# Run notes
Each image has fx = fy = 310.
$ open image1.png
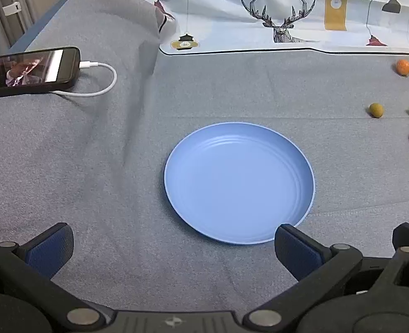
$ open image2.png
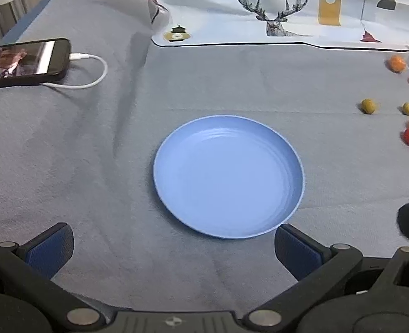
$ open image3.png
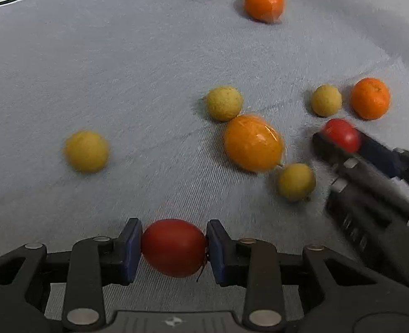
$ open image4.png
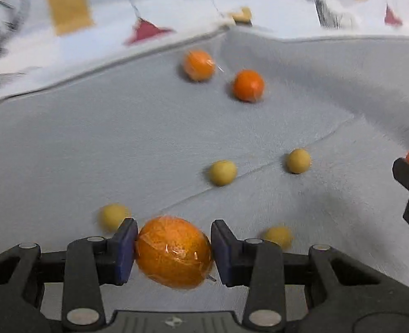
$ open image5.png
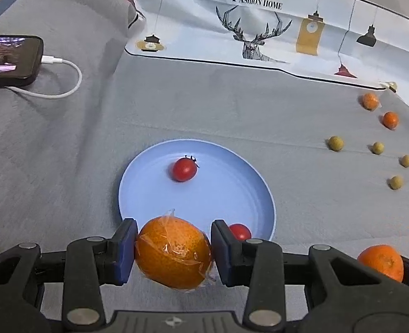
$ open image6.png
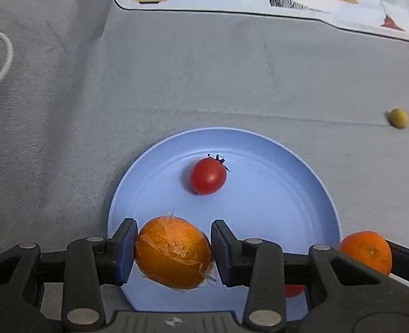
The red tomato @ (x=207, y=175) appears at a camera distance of 27 centimeters.
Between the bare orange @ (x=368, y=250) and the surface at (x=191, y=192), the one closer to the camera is the bare orange @ (x=368, y=250).
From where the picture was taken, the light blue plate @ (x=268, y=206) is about 28 centimeters away.
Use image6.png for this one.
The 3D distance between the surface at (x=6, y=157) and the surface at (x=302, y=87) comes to 35 centimeters.
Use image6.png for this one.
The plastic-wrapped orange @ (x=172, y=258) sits 12 centimeters from the camera.
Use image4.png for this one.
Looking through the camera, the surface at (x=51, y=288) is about 23 centimeters away.
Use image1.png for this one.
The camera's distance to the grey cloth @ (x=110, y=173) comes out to 36 centimeters.
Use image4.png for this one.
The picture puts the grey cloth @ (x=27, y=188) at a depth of 27 centimeters.
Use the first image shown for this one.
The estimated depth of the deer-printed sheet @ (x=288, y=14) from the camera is 69 centimeters.
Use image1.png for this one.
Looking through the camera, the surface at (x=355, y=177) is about 43 centimeters away.
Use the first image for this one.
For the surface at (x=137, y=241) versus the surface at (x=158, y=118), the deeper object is the surface at (x=158, y=118).
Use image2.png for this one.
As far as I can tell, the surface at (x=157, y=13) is 54 centimeters from the camera.
